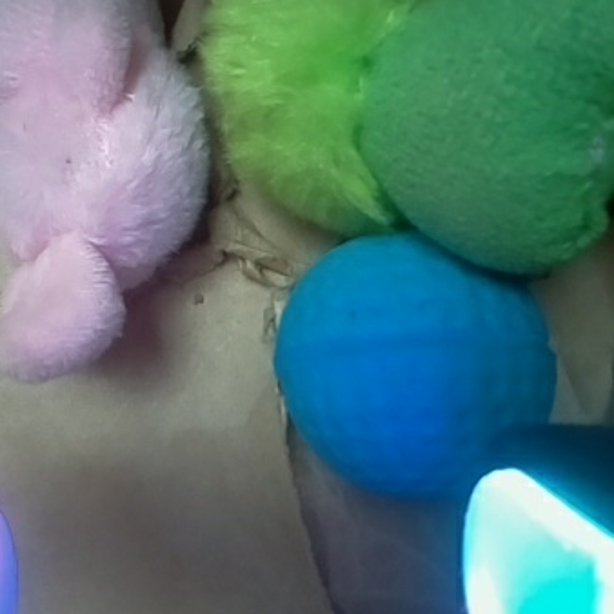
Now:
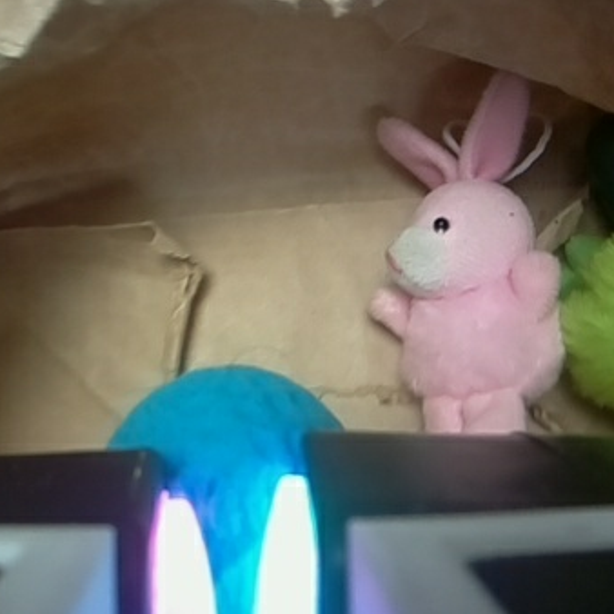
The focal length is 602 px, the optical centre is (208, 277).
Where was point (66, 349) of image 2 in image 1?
out of view
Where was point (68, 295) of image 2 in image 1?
out of view
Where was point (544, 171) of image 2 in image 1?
out of view
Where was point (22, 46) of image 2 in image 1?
out of view
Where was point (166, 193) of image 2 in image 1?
out of view
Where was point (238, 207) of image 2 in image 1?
out of view
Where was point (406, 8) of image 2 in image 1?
out of view
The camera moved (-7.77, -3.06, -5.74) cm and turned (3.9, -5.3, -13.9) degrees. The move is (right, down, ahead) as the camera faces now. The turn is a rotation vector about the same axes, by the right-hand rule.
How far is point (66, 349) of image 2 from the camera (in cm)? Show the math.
Match in image 1: out of view, so can't triangulate
Depth by eye: about 19.6 cm
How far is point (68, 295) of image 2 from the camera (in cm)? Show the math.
Match in image 1: out of view, so can't triangulate
Depth by eye: about 19.9 cm
